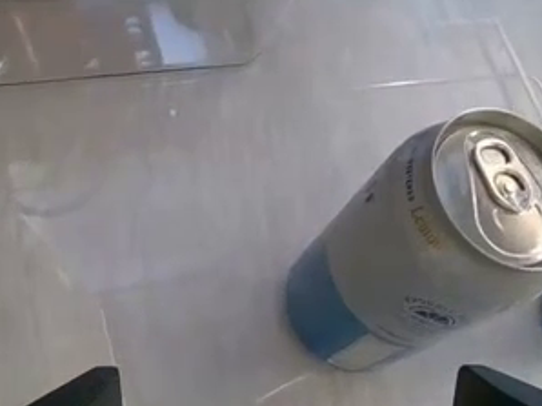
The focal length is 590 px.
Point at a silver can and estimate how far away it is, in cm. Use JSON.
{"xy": [450, 241], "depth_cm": 16.7}
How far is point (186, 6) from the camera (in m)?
0.327
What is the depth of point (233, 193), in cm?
29.4
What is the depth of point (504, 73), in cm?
37.4
